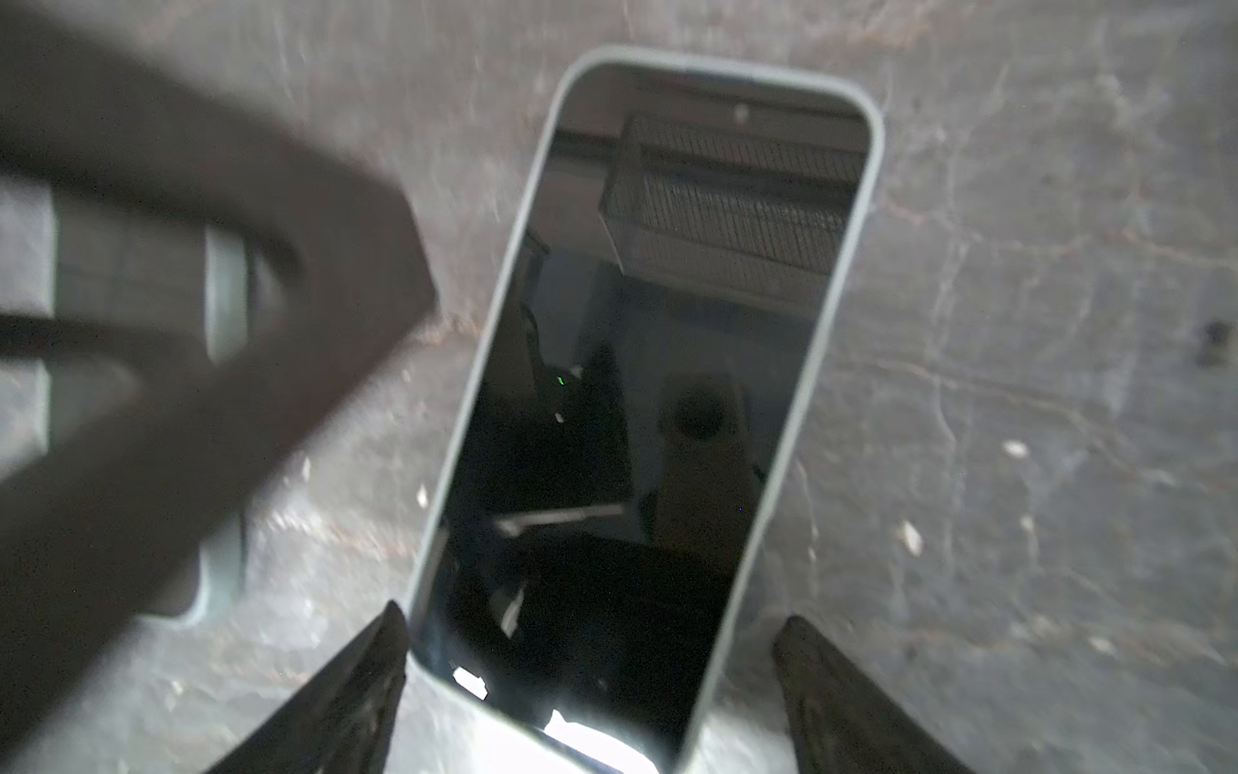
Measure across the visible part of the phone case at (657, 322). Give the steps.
Real size ≈ 16.7 cm
Endpoints: (530, 740), (738, 62)
Apparent size = √((738 − 530)² + (740 − 62)²) = 709 px
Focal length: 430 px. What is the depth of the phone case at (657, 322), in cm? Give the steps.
Depth = focal length × real size / apparent size = 430 × 16.7 / 709 = 10.1 cm
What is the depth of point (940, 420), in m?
0.093
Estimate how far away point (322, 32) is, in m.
0.139
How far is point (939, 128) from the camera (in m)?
0.097
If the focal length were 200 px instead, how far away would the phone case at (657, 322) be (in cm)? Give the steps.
Depth = focal length × real size / apparent size = 200 × 16.7 / 709 = 4.7 cm
